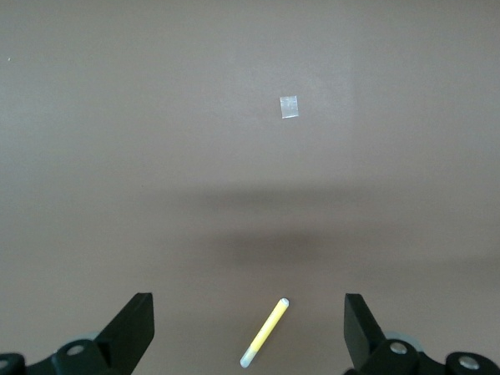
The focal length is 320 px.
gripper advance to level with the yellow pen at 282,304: 0.322m
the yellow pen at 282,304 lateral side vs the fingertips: Right
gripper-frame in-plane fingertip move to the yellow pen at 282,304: 0.030m to the right, 0.162m down
